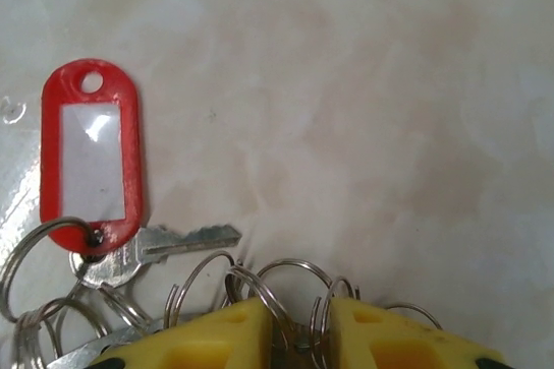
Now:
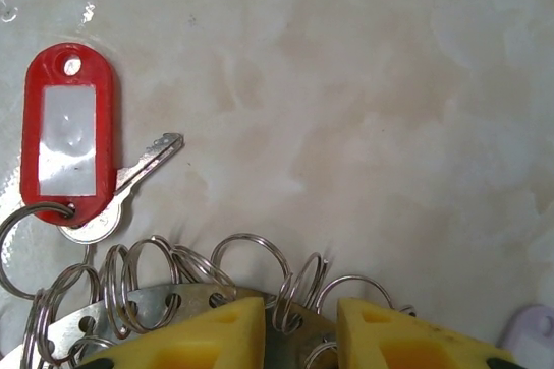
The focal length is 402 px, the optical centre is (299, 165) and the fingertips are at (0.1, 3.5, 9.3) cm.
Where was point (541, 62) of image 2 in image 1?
out of view
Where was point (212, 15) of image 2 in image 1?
[233, 110]
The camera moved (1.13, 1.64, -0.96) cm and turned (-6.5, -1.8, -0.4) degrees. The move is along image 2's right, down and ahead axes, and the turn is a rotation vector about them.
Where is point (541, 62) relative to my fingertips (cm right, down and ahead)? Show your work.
Same point in image 1: out of view, so can't triangulate
Depth ≈ 13.4 cm
Right of the camera = (x − centre x) × depth ÷ focal length = (541 − 299) × 13.4 ÷ 402 = 8.1 cm
Down from the camera = (y − centre y) × depth ÷ focal length = (62 − 165) × 13.4 ÷ 402 = -3.4 cm
Offset = (right, down, depth) − fingertips = (8.1, -3.4, 13.4) − (0.1, 3.5, 9.3) = (8.0, -6.9, 4.1) cm
Between the fingers? no
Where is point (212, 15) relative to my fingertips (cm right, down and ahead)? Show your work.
Same point in image 1: (233, 110)
Lens distortion: small
Without the rotation = (233, 110) rotated by (6.5, 1.8, 0.4) degrees = (245, 63)
Shift in y = 63 − 15 = 48 px
Pixels from centre = 63 − 165 = -102 px
Depth = (focal length × move down − pixels from centre × move ahead) ÷ shift = (402 × 1.64 − (-102) × (-0.96)) ÷ 48 = (659.28 − 97.92) ÷ 48 = 561.36 ÷ 48 = 11.7 cm
Right of the camera = (x − centre x) × depth ÷ focal length = (212 − 299) × 11.7 ÷ 402 = -2.5 cm
Down from the camera = (y − centre y) × depth ÷ focal length = (15 − 165) × 11.7 ÷ 402 = -4.4 cm
Offset = (right, down, depth) − fingertips = (-2.5, -4.4, 11.7) − (0.1, 3.5, 9.3) = (-2.6, -7.9, 2.4) cm
Between the fingers? no
